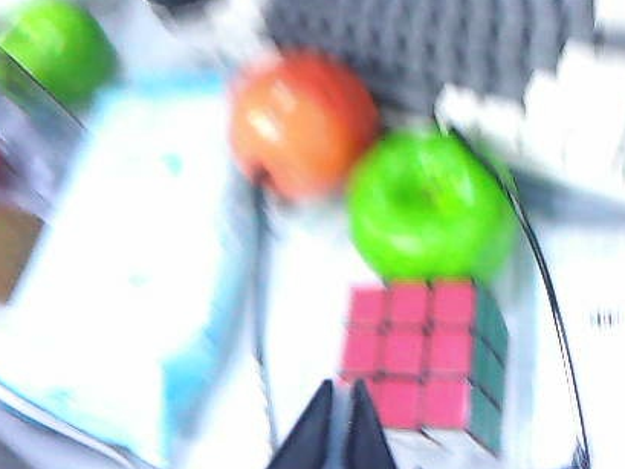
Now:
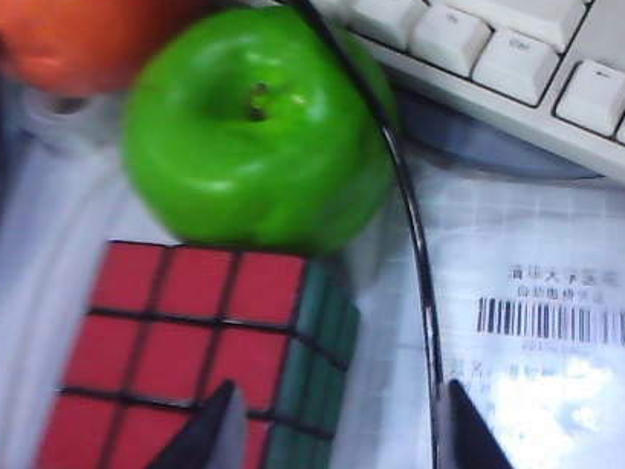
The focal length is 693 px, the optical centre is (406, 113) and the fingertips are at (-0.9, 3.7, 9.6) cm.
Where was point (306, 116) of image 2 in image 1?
[462, 199]
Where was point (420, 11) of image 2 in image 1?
[523, 122]
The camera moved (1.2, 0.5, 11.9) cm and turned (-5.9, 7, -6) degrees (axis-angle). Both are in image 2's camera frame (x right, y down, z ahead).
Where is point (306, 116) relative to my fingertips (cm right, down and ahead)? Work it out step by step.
In image 1: (462, 199)
Lens distortion: small
With the camera's turn undone = (462, 199) rotated by (5.9, -7, 6) degrees = (372, 128)
Disparity in x = 372 - 306 = 66 px
Pixels from centre = 372 - 406 = -34 px
Depth = (focal length * move right - pixels from centre * move ahead) / disparity = (693 * 1.2 - (-34) * 11.9) / 66 = (831.6 - (-404.6)) / 66 = 1236.2 / 66 = 18.7 cm
Right of the camera = (x - centre x) * depth / focal length = (306 - 406) * 18.7 / 693 = -2.7 cm
Down from the camera = (y - centre y) * depth / focal length = (116 - 113) * 18.7 / 693 = 0.1 cm
From the fingertips = (right, down, depth) - fingertips = (-2.7, 0.1, 18.7) - (-0.9, 3.7, 9.6) = (-1.8, -3.6, 9.1) cm
Between the fingers? no
